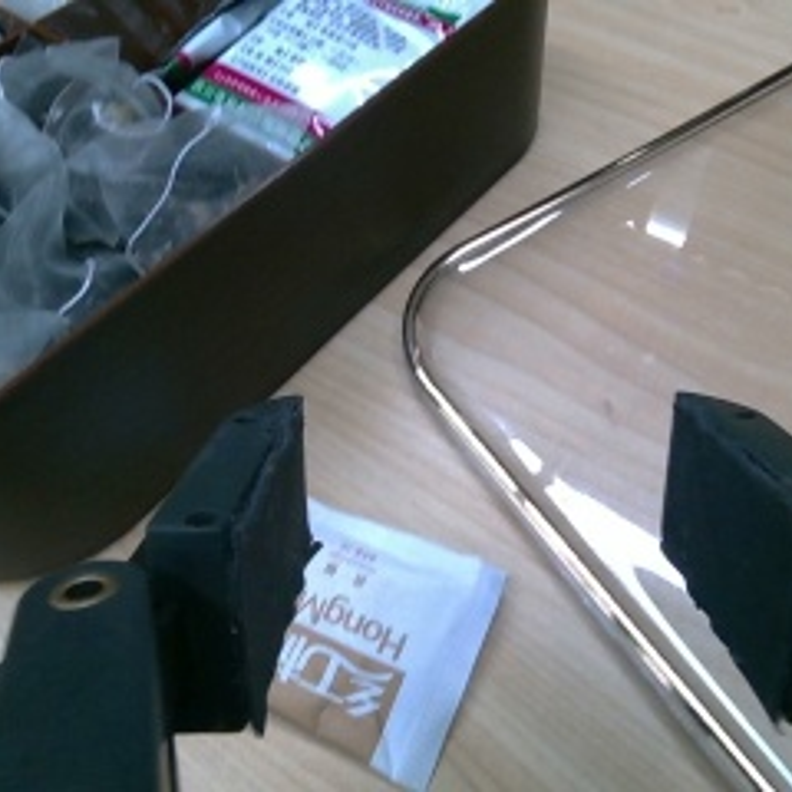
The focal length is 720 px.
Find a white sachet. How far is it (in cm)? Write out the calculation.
Pixel: (397, 602)
Edges: (337, 745), (410, 536)
Span in the image = sqrt((410 - 337)^2 + (745 - 536)^2) = 221 px
True span ≈ 4.9 cm
Distance from the camera = focal length * true span / span in the image = 720 * 4.9 / 221 = 16.0 cm
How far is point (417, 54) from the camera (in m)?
0.202
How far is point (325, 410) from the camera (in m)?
0.200
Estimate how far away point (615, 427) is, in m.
0.192
